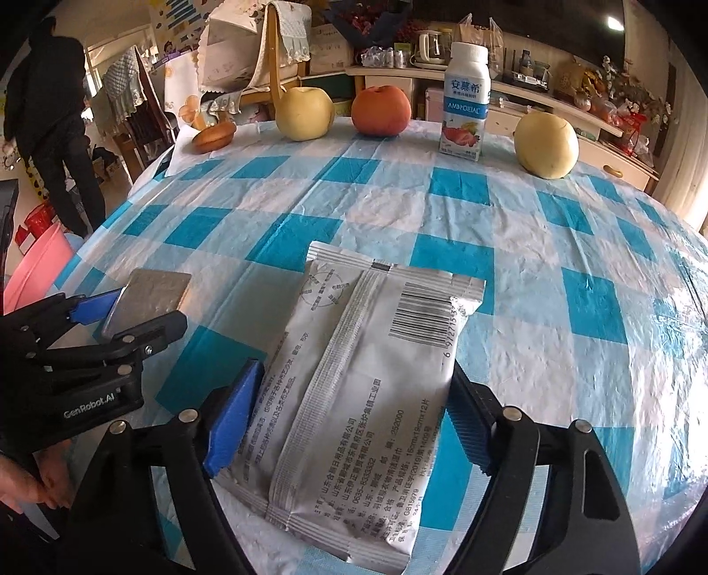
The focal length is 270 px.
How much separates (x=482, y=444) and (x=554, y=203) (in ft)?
0.803

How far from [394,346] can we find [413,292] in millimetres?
27

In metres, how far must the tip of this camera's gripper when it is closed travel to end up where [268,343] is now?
0.046

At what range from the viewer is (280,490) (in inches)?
2.97

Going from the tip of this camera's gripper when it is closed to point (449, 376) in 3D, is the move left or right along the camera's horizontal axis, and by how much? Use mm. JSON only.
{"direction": "right", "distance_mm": 37}

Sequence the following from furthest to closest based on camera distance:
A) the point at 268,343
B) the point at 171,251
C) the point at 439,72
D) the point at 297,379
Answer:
the point at 439,72 → the point at 171,251 → the point at 268,343 → the point at 297,379

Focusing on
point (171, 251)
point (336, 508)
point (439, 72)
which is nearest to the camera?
point (336, 508)

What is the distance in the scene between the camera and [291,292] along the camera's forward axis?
0.523ft

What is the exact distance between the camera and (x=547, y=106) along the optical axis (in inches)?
32.11

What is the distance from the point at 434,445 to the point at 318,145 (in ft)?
1.092

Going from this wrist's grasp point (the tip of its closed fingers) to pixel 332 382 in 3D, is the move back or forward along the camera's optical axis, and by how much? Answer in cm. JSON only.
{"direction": "back", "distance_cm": 3.2}

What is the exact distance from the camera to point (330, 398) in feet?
0.310

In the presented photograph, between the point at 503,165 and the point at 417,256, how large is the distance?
0.628 ft

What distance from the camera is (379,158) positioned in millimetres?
265

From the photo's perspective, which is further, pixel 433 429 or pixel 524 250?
pixel 524 250

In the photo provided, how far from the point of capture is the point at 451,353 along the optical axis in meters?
0.099

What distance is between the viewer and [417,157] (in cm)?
26.3

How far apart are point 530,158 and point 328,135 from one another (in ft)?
0.847

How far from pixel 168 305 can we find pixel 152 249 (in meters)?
0.104

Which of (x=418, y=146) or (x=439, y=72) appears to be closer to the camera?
(x=418, y=146)

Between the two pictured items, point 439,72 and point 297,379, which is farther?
point 439,72

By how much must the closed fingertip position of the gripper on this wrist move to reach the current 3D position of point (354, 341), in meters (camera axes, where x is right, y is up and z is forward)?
(0.001, 0.016, -0.022)

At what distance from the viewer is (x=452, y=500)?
0.267 feet

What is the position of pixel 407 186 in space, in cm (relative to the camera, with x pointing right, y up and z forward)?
(5.1, 9.0, 22.3)

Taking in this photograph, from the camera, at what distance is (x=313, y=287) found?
0.130 metres

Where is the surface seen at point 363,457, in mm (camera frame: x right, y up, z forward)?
(5, -58, 80)

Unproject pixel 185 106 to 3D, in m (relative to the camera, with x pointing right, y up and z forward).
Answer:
(-0.825, 0.913, 0.942)
